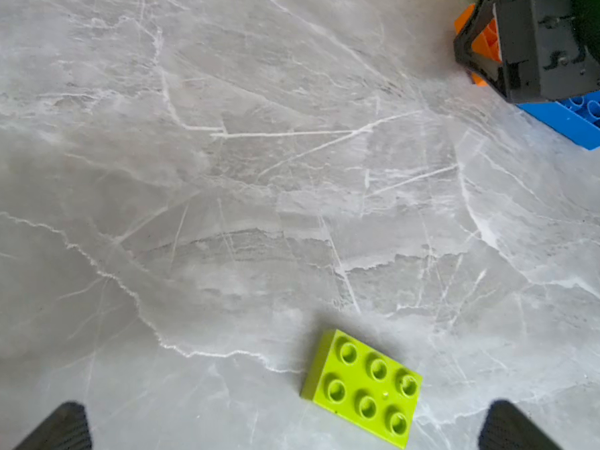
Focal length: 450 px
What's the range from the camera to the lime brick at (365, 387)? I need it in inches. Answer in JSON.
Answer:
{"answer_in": 8.2}
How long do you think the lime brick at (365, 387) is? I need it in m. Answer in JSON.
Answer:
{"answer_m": 0.052}
